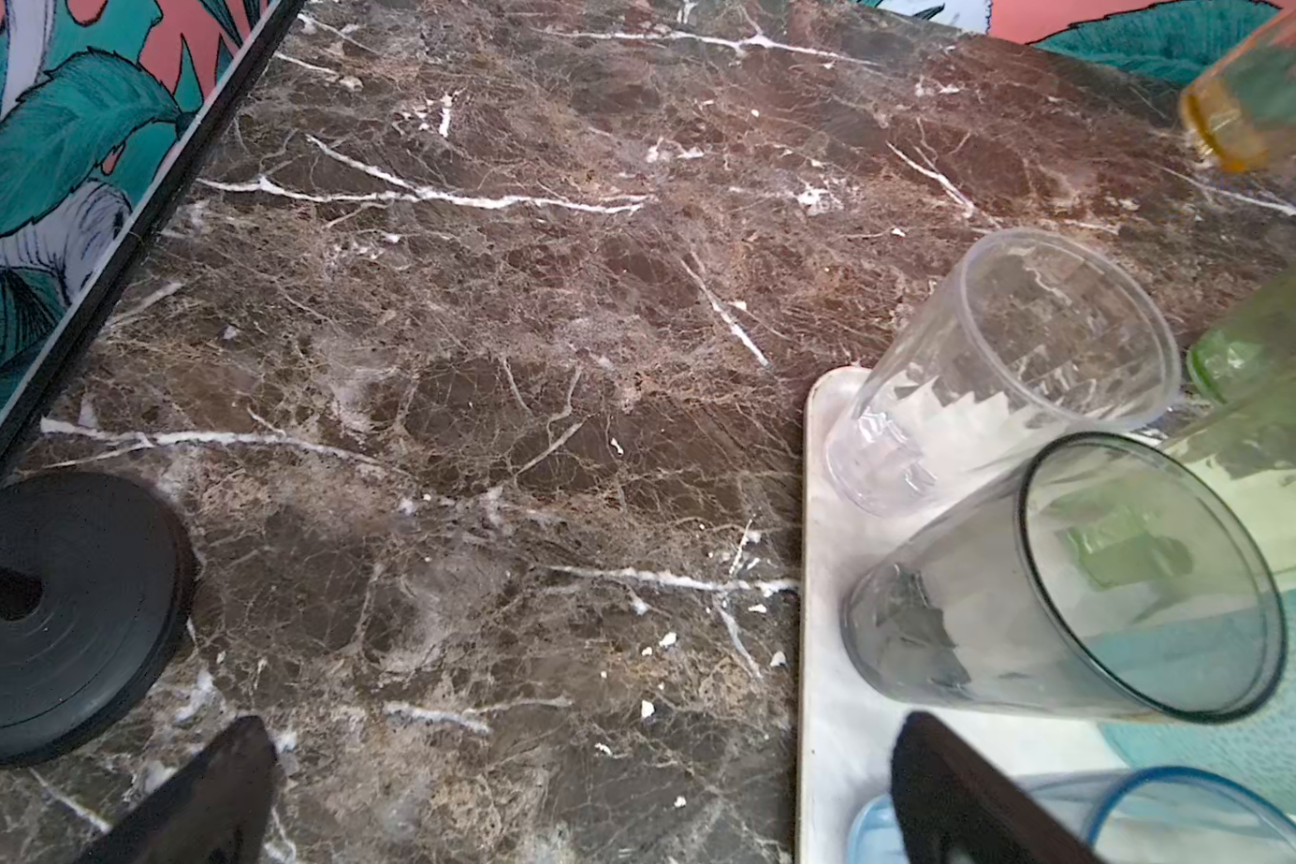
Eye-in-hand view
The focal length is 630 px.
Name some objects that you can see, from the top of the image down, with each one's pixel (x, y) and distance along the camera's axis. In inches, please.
clear plastic cup: [1033, 338]; 10.8 in
clear plastic cup: [1099, 577]; 9.6 in

